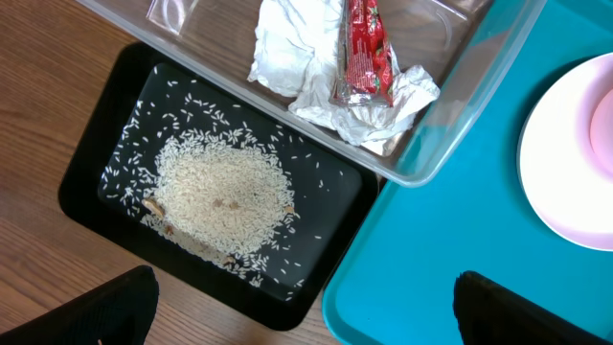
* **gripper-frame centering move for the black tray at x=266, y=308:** 44 millimetres to the left, then 203 millimetres down.
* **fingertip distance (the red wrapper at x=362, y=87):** 199 millimetres.
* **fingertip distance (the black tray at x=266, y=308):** 264 millimetres.
